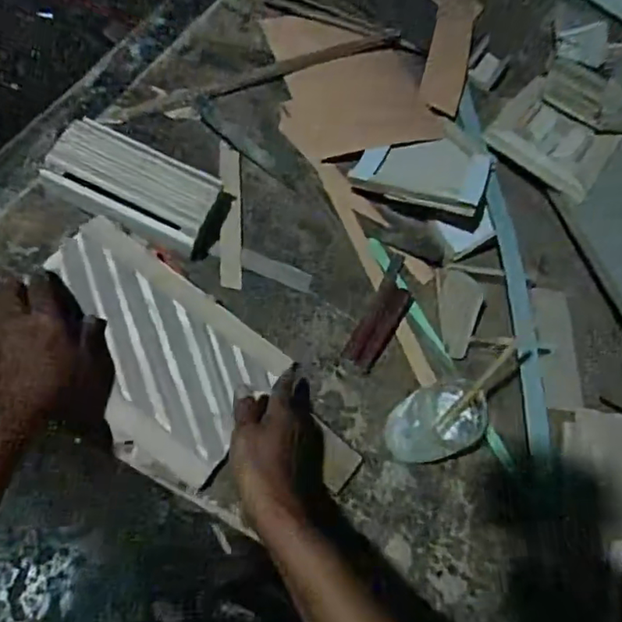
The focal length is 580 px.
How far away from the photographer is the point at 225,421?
51.8cm

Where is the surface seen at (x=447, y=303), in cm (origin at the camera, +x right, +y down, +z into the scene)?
(15.0, -0.9, 63.0)

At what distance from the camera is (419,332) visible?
0.622 metres

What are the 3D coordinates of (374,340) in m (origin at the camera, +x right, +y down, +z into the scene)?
(0.066, 0.031, 0.601)

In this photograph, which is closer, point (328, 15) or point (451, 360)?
point (451, 360)

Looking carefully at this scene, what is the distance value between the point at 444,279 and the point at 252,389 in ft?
0.846

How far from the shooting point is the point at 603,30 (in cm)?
84.9

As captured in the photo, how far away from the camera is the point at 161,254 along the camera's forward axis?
1.875 ft

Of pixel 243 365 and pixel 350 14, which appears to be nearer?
pixel 243 365

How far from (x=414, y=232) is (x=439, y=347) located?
0.469ft

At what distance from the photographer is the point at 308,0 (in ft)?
2.511

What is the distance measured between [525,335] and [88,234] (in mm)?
445

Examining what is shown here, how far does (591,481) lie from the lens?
23.75 inches

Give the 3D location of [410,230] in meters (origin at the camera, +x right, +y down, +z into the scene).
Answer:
(0.116, -0.094, 0.671)

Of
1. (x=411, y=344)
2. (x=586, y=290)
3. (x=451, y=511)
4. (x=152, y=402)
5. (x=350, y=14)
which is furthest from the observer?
(x=350, y=14)

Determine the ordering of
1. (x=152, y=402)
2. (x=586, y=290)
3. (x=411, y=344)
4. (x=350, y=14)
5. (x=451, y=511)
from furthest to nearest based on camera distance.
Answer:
1. (x=350, y=14)
2. (x=586, y=290)
3. (x=411, y=344)
4. (x=451, y=511)
5. (x=152, y=402)

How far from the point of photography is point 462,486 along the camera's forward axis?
0.567 metres

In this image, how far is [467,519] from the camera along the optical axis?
0.559 meters

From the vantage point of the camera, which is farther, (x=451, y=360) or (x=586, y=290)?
(x=586, y=290)

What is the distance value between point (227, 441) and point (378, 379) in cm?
16.8

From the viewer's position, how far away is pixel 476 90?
30.79 inches

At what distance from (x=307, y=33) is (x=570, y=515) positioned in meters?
0.661

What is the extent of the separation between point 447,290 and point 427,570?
0.285 metres
